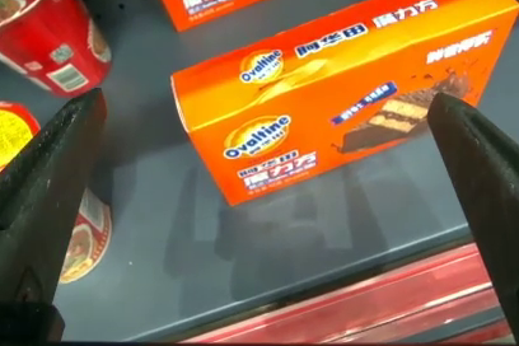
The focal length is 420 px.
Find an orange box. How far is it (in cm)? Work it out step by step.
Position in the image: (298, 104)
Edges: (193, 144), (513, 22)
Apparent size = sqrt((513 - 193)**2 + (144 - 22)**2) = 342 px
Actual size ~ 17.4 cm
Depth = focal length * actual size / apparent size = 420 * 17.4 / 342 = 21.4 cm
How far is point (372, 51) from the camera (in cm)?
20.4
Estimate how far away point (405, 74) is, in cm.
22.1
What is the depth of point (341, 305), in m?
0.253
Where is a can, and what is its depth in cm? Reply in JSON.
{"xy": [12, 6], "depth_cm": 28.1}
